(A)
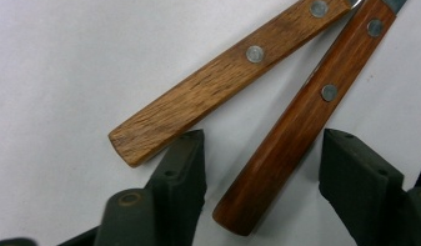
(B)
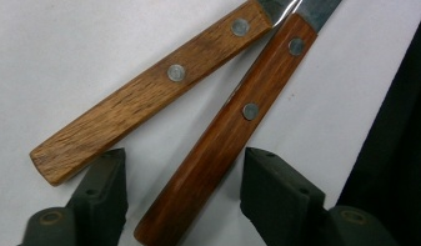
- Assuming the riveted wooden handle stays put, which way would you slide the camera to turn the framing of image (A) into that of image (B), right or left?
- Right
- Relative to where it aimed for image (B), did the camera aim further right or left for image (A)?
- Left
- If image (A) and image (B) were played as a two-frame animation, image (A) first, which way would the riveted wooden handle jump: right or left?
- Left
